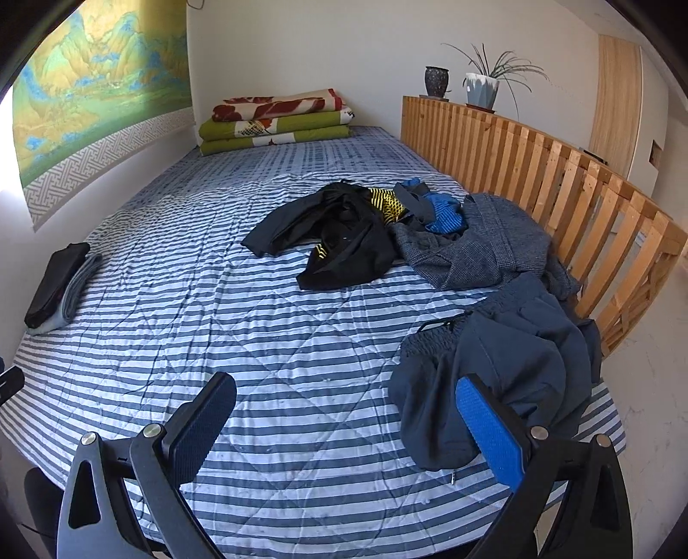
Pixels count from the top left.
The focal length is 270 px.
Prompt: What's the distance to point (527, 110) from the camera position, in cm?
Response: 125.0 centimeters

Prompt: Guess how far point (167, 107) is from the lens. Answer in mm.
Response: 1025 millimeters

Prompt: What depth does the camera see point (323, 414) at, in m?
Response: 0.276 meters

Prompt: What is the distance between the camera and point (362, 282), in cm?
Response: 42.5 centimeters

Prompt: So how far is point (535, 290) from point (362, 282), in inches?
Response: 10.3 inches

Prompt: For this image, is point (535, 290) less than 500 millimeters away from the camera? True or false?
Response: true

